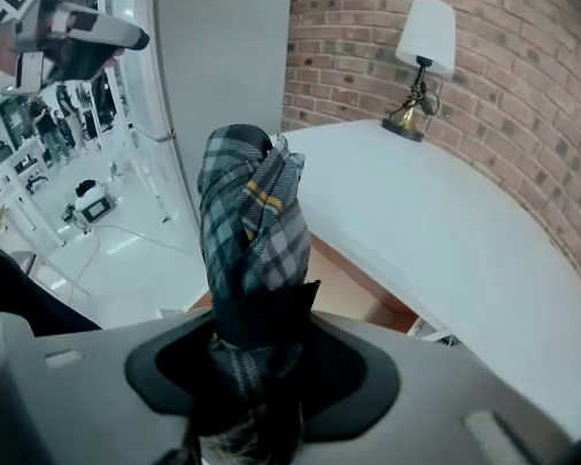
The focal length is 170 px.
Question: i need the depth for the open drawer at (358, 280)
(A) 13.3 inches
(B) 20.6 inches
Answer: A

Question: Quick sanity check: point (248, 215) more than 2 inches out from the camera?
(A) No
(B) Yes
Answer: B

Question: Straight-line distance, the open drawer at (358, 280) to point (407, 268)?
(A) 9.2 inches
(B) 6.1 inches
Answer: A

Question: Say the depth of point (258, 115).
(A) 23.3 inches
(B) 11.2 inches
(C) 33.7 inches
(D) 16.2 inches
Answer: A

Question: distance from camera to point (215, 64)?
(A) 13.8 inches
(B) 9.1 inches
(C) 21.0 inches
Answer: A

